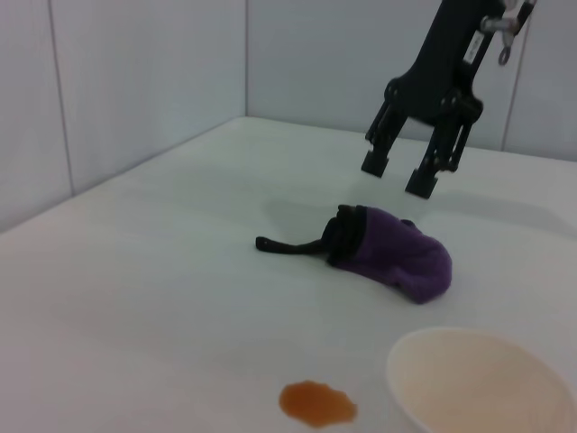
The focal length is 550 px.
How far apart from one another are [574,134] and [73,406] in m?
0.71

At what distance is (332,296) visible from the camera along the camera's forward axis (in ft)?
1.37

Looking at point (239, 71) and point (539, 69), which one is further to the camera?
point (239, 71)

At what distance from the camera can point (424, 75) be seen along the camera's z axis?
16.73 inches

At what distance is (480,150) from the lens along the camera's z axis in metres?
0.78

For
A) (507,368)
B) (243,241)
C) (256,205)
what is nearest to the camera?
(507,368)

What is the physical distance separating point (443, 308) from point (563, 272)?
13.5 cm

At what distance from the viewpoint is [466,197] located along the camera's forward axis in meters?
0.62

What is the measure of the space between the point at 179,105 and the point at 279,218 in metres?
0.26

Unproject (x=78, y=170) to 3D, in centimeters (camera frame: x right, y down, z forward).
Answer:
(-20.7, -5.0, 56.3)

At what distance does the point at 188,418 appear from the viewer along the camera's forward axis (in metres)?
0.30

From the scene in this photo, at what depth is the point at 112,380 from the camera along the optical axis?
0.32m

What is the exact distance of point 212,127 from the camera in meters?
0.81

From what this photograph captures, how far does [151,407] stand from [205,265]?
158mm

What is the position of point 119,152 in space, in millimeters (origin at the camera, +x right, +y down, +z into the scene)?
(-182, -75, 617)

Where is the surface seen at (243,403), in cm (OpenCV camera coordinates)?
(-2.2, 10.5, 31.2)

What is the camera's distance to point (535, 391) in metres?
0.32

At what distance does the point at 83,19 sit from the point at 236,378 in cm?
37.9

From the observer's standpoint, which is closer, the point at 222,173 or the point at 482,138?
the point at 222,173

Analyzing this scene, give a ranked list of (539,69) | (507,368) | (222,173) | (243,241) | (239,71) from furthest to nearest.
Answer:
(239,71) > (539,69) > (222,173) > (243,241) > (507,368)

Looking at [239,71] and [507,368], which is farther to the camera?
[239,71]

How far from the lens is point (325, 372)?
339mm

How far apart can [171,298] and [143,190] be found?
0.21m
